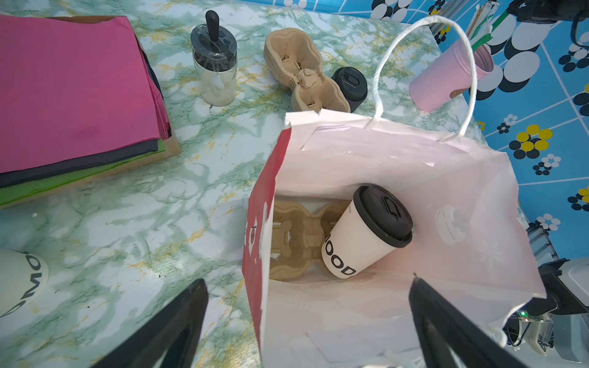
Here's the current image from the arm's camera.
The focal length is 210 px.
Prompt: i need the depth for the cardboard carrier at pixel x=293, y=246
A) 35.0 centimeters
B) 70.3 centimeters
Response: A

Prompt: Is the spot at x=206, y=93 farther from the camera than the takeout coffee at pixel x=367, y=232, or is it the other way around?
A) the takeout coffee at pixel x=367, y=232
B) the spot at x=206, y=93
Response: B

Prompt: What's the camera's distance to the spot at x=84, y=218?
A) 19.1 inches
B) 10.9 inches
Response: B

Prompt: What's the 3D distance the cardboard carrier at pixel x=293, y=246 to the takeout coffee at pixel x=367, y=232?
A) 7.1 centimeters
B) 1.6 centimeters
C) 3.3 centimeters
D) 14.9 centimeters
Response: D

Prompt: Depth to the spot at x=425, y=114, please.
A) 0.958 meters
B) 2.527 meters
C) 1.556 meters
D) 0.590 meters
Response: D

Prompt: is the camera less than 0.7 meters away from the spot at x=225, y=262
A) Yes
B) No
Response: A

